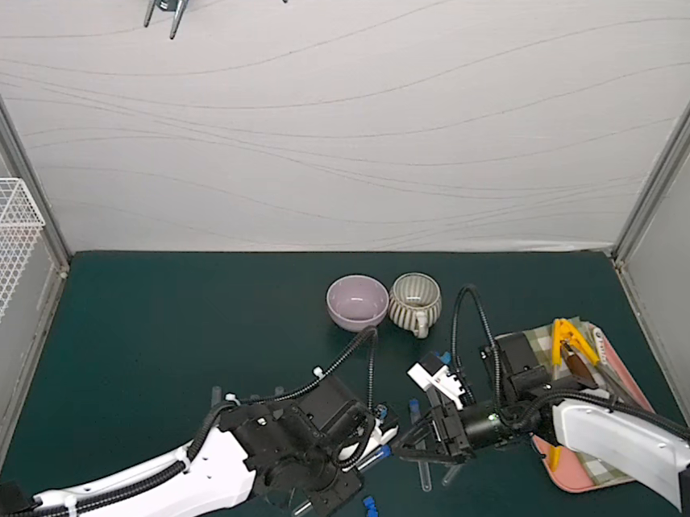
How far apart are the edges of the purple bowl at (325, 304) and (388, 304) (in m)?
0.12
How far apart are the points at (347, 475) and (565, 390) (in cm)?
27.3
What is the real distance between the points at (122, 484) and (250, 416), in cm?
14.1
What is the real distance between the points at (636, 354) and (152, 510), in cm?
94.1
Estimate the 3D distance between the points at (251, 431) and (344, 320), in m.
0.51
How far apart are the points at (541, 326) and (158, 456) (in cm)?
80.7
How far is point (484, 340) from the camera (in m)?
0.75
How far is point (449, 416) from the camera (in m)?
0.75
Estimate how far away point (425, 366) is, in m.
0.82
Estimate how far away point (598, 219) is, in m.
1.22
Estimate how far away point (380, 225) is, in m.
1.19
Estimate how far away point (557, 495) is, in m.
0.91
